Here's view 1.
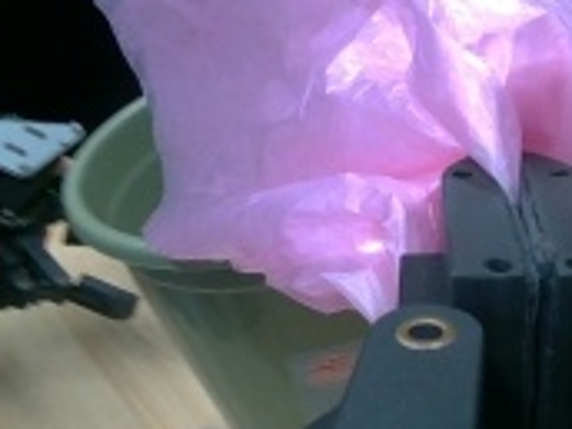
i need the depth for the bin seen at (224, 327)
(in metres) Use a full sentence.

From where the picture was taken, the bin seen at (224, 327) is about 0.337 m away.

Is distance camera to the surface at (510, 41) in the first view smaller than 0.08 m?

No

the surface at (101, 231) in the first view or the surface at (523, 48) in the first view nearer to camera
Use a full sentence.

Between the surface at (101, 231) in the first view and the surface at (523, 48) in the first view, the one closer to the camera is the surface at (523, 48) in the first view.

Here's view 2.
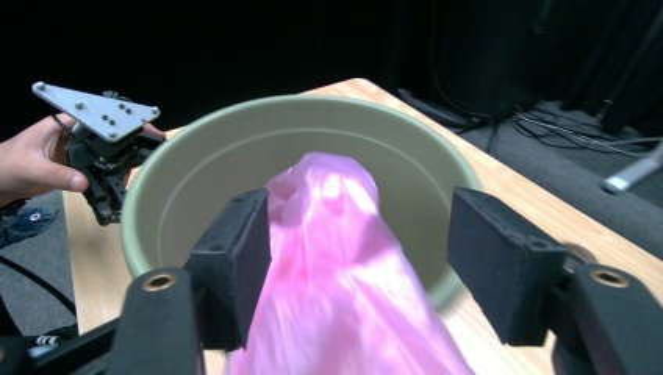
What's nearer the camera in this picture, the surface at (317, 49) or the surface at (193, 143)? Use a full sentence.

In this photo, of the surface at (317, 49) and the surface at (193, 143), the one closer to the camera is the surface at (193, 143).

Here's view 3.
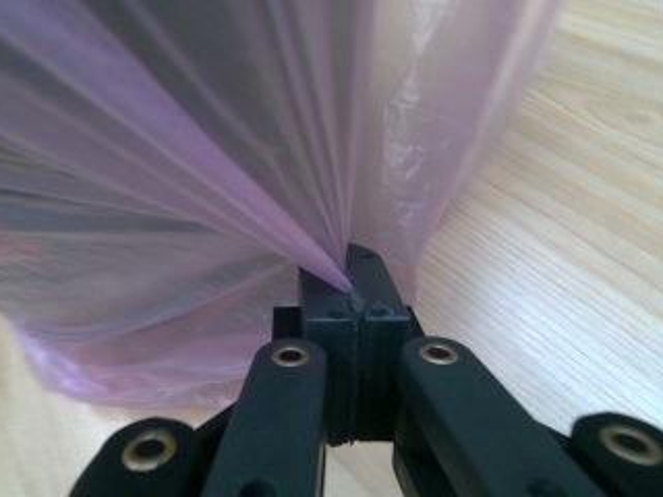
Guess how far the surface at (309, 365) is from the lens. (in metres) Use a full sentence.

In camera coordinates, the surface at (309, 365) has a depth of 0.068 m.

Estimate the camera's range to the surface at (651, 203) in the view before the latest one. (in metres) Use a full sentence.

In camera coordinates, the surface at (651, 203) in the view before the latest one has a depth of 1.413 m.

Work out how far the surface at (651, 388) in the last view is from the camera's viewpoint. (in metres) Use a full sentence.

Relative to the camera, the surface at (651, 388) in the last view sits at a depth of 0.154 m.

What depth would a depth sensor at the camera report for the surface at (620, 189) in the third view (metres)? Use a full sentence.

The range from the camera to the surface at (620, 189) in the third view is 0.197 m.

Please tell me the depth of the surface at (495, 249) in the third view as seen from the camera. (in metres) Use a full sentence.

The distance between the lens and the surface at (495, 249) in the third view is 0.190 m.

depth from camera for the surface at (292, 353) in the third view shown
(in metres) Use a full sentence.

The z-distance from the camera to the surface at (292, 353) in the third view shown is 0.073 m.

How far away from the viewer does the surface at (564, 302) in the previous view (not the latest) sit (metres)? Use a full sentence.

The scene depth at the surface at (564, 302) in the previous view (not the latest) is 0.064 m.

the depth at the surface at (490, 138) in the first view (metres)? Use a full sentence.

In camera coordinates, the surface at (490, 138) in the first view has a depth of 0.107 m.

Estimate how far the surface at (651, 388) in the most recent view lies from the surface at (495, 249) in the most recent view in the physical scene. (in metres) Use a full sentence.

The estimated distance from the surface at (651, 388) in the most recent view to the surface at (495, 249) in the most recent view is 0.068 m.

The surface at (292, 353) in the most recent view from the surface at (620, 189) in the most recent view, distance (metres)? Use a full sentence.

The Euclidean distance from the surface at (292, 353) in the most recent view to the surface at (620, 189) in the most recent view measures 0.182 m.

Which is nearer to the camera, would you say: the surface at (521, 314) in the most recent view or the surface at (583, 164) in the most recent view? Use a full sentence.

Looking at the surface at (521, 314) in the most recent view and the surface at (583, 164) in the most recent view, what sits nearer the lens is the surface at (521, 314) in the most recent view.

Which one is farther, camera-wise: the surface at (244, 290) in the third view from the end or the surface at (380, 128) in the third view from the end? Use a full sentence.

Between the surface at (380, 128) in the third view from the end and the surface at (244, 290) in the third view from the end, the one that lies farther from the camera is the surface at (244, 290) in the third view from the end.

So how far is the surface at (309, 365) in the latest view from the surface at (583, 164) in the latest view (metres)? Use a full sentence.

Measured point to point, the surface at (309, 365) in the latest view and the surface at (583, 164) in the latest view are 0.187 m apart.

